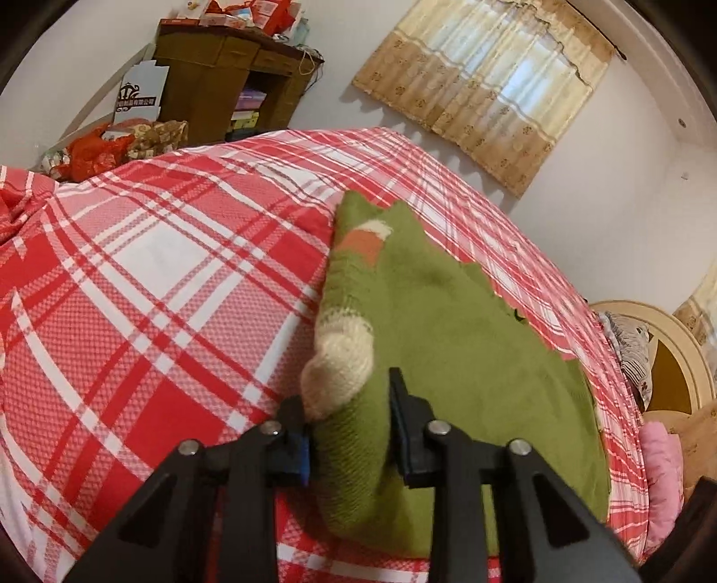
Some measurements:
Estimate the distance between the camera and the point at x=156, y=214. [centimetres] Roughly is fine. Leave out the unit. 13
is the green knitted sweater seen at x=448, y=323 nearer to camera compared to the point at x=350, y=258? no
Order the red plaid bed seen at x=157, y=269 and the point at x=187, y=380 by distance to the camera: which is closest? point at x=187, y=380
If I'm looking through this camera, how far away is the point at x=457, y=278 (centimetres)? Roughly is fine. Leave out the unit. 23
